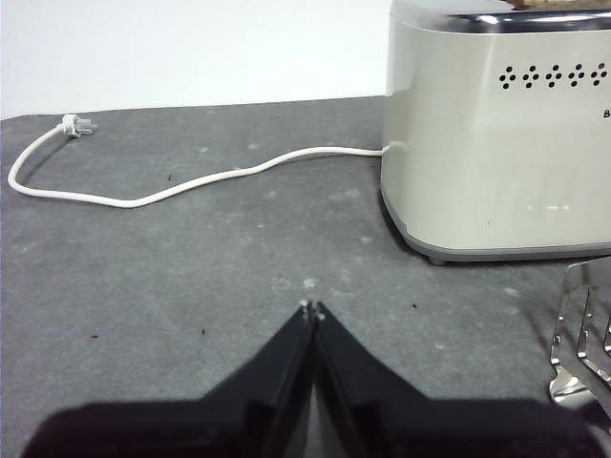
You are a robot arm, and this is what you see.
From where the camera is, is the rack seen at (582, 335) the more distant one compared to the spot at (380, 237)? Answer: no
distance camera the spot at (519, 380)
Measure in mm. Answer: About 253 mm from the camera.
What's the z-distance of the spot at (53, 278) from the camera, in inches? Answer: It's about 13.9 in away.
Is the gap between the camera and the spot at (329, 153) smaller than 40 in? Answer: yes
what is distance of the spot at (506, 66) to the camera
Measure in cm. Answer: About 24.9 cm from the camera.
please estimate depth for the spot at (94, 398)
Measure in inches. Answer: 10.0 in, roughly.
